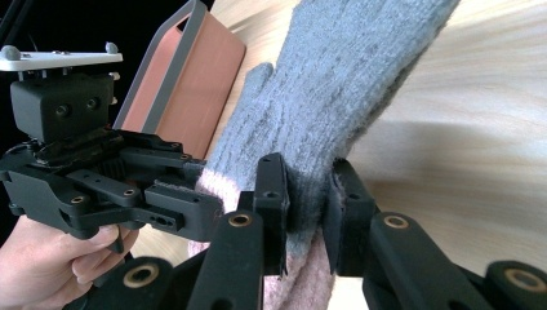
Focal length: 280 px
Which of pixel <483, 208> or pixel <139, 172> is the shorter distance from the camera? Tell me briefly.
That's pixel <483, 208>.
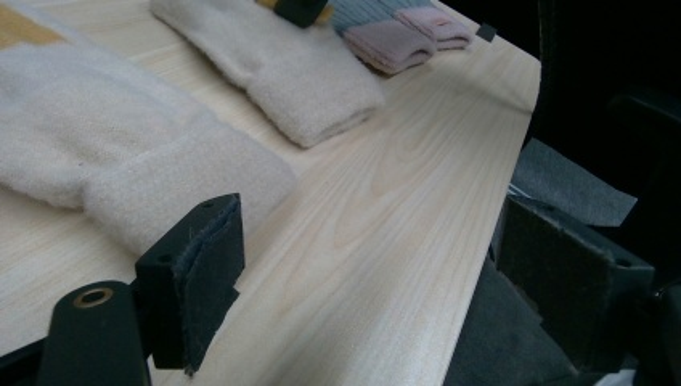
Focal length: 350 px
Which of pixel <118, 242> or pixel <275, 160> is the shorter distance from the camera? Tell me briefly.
That's pixel <118, 242>.
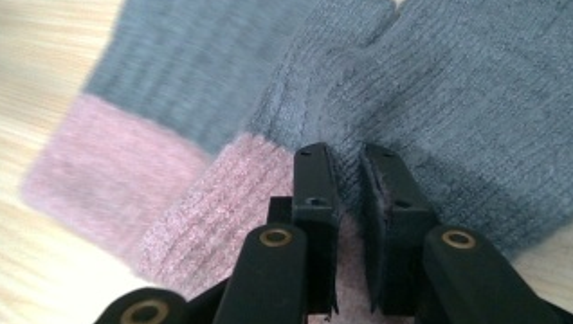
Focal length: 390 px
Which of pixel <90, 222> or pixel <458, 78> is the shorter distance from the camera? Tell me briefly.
That's pixel <458, 78>.
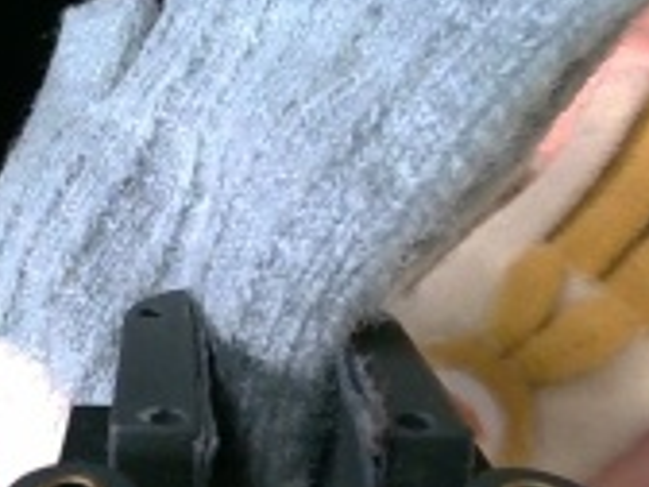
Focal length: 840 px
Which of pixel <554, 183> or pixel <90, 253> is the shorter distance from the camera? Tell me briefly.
That's pixel <90, 253>.
